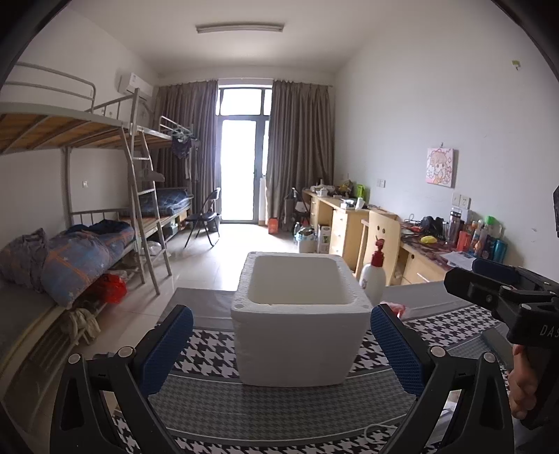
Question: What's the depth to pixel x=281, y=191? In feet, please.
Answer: 12.2ft.

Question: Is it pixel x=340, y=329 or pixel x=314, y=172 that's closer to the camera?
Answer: Pixel x=340, y=329.

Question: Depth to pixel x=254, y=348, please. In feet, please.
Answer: 0.8ft.

